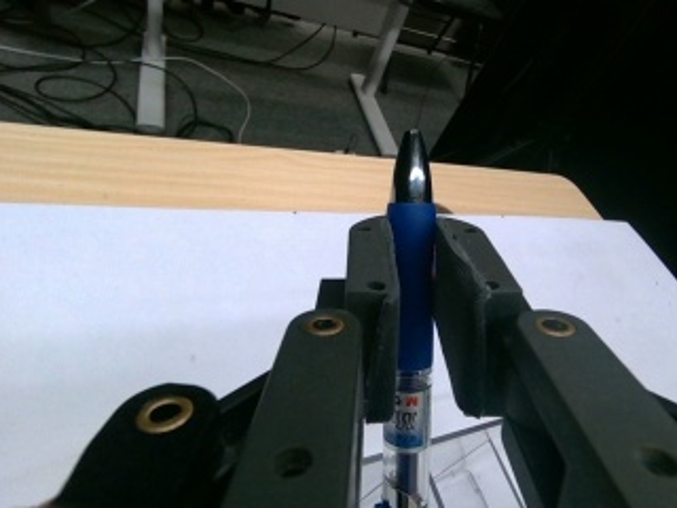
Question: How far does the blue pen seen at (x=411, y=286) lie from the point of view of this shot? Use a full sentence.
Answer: Relative to the camera, the blue pen seen at (x=411, y=286) sits at a depth of 0.103 m.

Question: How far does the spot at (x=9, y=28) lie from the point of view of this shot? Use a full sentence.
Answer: Relative to the camera, the spot at (x=9, y=28) sits at a depth of 1.402 m.

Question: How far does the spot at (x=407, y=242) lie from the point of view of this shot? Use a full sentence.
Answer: Relative to the camera, the spot at (x=407, y=242) sits at a depth of 0.103 m.

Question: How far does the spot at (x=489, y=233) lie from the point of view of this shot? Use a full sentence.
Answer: Relative to the camera, the spot at (x=489, y=233) sits at a depth of 0.398 m.

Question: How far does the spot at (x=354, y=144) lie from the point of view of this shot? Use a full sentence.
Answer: Relative to the camera, the spot at (x=354, y=144) sits at a depth of 1.561 m.

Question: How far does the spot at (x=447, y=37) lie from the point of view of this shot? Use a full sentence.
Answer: Relative to the camera, the spot at (x=447, y=37) sits at a depth of 2.197 m.

